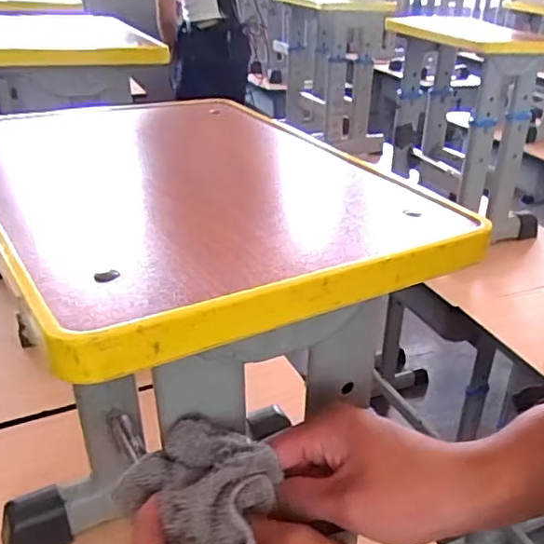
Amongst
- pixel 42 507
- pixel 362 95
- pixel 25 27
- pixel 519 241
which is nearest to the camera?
pixel 42 507

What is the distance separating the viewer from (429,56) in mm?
1285

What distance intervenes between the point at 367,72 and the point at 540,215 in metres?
0.739

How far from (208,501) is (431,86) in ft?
3.984

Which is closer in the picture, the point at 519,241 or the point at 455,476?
the point at 455,476

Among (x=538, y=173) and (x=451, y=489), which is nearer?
(x=451, y=489)

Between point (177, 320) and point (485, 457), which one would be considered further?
point (485, 457)

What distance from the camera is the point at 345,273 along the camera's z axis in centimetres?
27.0

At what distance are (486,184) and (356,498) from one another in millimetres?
1094

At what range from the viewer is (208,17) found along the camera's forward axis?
231.3cm

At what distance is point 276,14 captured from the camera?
2679 mm

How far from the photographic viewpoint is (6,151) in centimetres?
49.9

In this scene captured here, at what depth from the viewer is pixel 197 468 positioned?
0.940ft

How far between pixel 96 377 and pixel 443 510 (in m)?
0.171

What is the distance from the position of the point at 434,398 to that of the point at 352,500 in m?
1.533

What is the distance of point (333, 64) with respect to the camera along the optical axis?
1.571 metres

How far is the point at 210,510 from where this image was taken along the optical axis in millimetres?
268

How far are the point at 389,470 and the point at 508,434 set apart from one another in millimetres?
70

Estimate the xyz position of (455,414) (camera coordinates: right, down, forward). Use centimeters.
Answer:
(54.9, 42.6, 168.8)

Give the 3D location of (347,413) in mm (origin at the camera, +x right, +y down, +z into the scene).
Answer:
(40, 75, 302)

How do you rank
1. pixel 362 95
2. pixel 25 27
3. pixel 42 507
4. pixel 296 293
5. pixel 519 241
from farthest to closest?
pixel 362 95, pixel 519 241, pixel 25 27, pixel 42 507, pixel 296 293

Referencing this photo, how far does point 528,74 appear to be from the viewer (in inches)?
43.20

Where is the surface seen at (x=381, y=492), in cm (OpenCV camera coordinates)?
(5.2, 10.6, 26.9)
